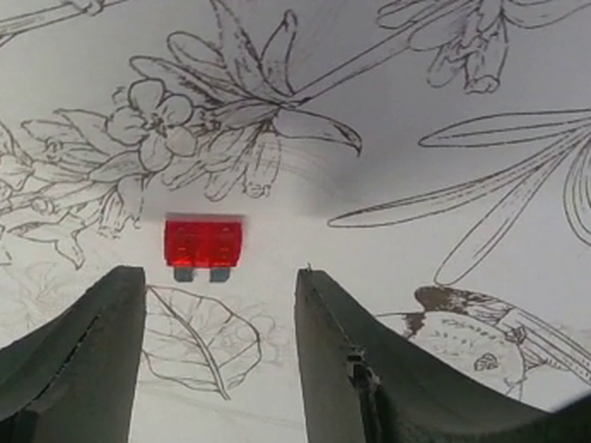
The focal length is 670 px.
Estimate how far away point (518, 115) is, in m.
0.15
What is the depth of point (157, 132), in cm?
14.8
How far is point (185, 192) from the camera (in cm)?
15.8
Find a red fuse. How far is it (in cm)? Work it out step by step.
Position in the image: (195, 242)
Endpoints: (164, 250), (239, 250)
Size in the image = 239 − 164 = 75 px
Real size ≈ 1.8 cm
Distance = focal length × real size ÷ size in the image = 670 × 1.8 ÷ 75 = 16.1 cm
